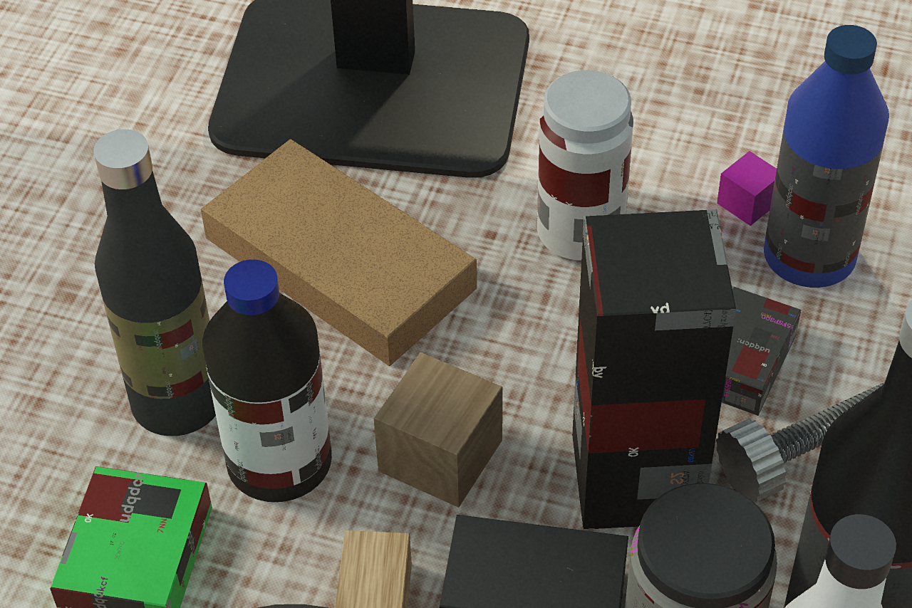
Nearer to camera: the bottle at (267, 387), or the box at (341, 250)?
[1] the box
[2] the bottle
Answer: [2]
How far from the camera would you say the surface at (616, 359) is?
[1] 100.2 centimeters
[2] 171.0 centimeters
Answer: [1]
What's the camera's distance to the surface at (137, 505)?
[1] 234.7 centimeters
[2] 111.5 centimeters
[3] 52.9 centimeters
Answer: [2]
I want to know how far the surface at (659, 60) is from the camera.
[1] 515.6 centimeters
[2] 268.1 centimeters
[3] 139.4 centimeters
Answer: [3]
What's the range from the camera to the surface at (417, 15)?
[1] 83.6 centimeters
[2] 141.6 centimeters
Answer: [2]
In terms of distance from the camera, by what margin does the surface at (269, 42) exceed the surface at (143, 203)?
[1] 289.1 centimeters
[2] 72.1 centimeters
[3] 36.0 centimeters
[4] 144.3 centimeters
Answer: [3]
